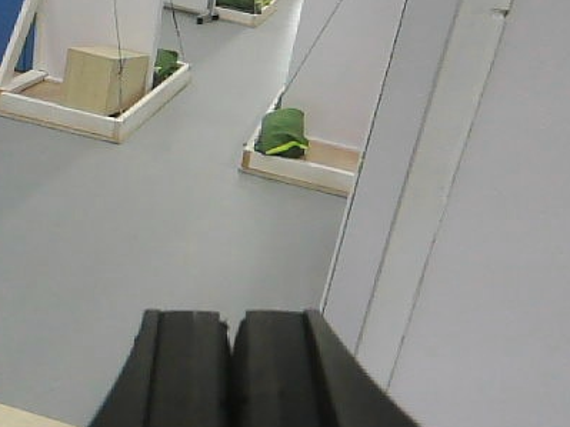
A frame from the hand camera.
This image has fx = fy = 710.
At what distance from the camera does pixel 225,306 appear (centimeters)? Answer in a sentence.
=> The camera is separated from pixel 225,306 by 194.9 cm.
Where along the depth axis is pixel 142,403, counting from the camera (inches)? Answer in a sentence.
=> Along the camera's viewing axis, pixel 142,403 is 3.4 in out.
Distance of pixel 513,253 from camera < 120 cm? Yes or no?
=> Yes.
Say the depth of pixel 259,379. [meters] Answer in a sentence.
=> Pixel 259,379 is at a depth of 0.093 m.
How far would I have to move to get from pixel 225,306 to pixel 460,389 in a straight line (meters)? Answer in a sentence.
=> A string stretched from pixel 225,306 to pixel 460,389 would measure 1.422 m.
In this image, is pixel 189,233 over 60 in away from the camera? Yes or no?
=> Yes.
